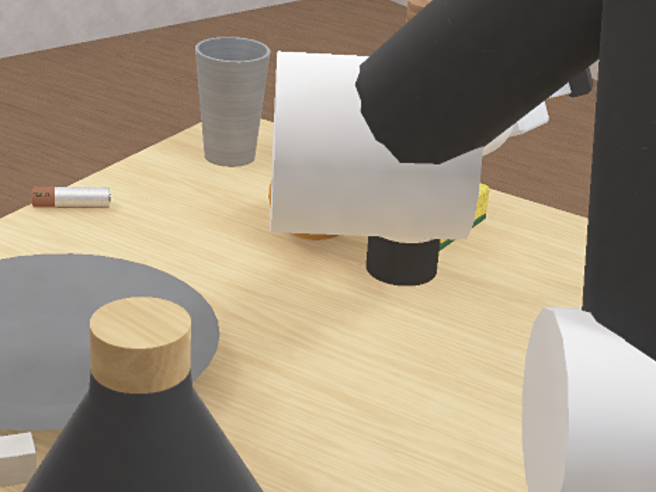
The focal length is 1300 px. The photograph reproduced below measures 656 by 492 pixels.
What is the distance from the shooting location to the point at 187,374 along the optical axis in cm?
40.2

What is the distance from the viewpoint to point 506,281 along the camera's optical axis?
3.543ft

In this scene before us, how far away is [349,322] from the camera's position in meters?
1.007

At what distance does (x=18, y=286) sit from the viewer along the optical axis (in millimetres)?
1006

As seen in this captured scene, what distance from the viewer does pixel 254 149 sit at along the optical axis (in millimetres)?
1258

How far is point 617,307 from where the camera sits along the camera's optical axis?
0.609 m

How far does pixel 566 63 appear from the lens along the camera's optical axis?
25.77 inches

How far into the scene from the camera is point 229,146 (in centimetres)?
123.7

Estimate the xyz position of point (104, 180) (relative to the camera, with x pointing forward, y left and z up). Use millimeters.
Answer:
(1205, 204, 60)

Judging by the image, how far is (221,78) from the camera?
3.933ft
